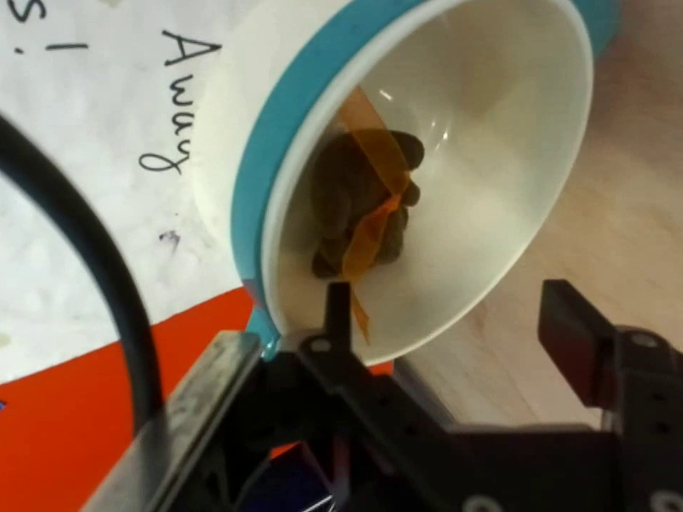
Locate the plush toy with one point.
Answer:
(338,188)

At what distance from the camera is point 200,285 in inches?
7.89

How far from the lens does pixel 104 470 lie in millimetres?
230

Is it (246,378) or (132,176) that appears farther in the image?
(132,176)

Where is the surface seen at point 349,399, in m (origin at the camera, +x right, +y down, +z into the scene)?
(0.002, 0.026, 0.095)

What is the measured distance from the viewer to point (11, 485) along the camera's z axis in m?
0.206

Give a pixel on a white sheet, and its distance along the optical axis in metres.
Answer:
[68,277], 0.169 metres

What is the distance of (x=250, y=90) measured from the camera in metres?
0.159

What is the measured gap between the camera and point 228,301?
0.699 ft

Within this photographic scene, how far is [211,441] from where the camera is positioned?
92 mm

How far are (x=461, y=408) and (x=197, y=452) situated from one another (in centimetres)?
38.1

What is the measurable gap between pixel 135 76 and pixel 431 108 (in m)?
0.097

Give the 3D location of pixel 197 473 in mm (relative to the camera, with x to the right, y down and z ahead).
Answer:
(-23, 35, 85)

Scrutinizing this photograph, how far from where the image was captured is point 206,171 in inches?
6.74

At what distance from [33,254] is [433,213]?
13.6 centimetres

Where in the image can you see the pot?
[250,207]

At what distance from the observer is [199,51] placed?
15.1 centimetres

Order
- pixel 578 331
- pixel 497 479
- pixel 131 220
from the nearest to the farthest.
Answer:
1. pixel 497 479
2. pixel 578 331
3. pixel 131 220

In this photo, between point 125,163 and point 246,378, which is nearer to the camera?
point 246,378

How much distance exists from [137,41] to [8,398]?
128 millimetres
